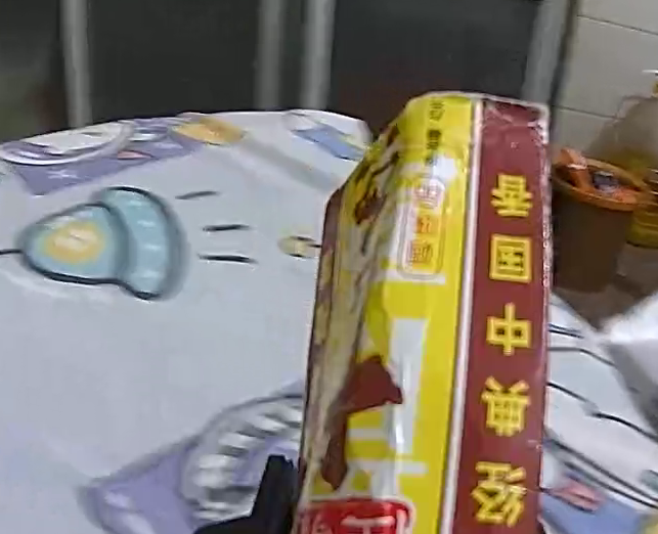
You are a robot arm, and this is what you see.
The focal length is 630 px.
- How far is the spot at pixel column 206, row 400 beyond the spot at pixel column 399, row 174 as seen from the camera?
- The camera's distance to the spot at pixel column 206, row 400 is greater than its distance to the spot at pixel column 399, row 174 by 236 mm.
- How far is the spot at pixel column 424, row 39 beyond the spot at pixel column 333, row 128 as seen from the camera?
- The camera's distance to the spot at pixel column 424, row 39 is greater than its distance to the spot at pixel column 333, row 128 by 535 mm.
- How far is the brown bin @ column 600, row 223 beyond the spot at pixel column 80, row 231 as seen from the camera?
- The camera's distance to the brown bin @ column 600, row 223 is greater than its distance to the spot at pixel column 80, row 231 by 897 mm.
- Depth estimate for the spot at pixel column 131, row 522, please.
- Measured from the camera, the spot at pixel column 131, row 522 is 255 mm away.
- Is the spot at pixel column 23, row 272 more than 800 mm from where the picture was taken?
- Nope.
